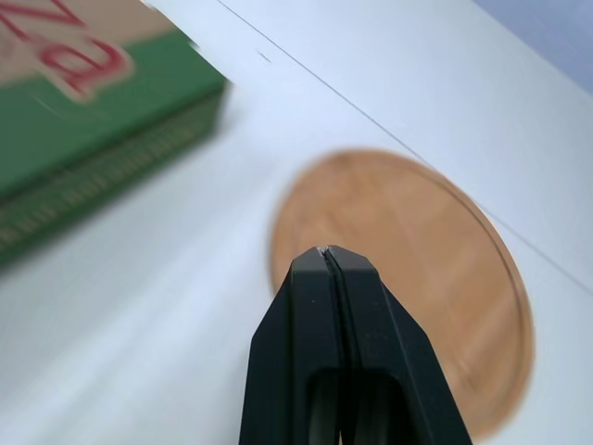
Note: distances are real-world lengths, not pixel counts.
The segment joining pixel (207, 161) and pixel (107, 373) has a length of 12.6cm.
The camera depth at pixel (199, 259) is 20.1cm.
From the viewpoint of this photo, pixel (107, 373) is 16.2cm away.
Between pixel (511, 280) and pixel (75, 95), the one closer to the camera is pixel (75, 95).
Pixel (258, 277) lies at roughly 20.5cm from the camera.
Looking through the camera, pixel (207, 161) is about 22.4cm away.
